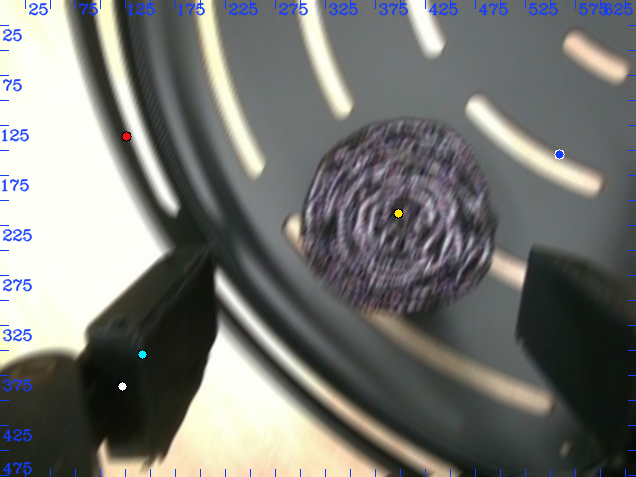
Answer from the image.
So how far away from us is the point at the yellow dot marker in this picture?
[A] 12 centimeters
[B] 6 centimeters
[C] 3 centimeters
[A] 12 centimeters
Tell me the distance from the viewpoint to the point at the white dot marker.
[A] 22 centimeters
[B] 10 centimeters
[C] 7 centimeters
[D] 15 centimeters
[C] 7 centimeters
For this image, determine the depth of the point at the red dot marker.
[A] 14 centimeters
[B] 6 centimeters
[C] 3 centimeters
[A] 14 centimeters
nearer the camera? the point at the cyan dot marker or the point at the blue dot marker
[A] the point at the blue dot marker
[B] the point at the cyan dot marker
[B] the point at the cyan dot marker
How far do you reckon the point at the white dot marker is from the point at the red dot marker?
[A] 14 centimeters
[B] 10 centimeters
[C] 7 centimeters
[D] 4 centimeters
[B] 10 centimeters
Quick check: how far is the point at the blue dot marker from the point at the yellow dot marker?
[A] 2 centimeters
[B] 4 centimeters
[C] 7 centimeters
[C] 7 centimeters
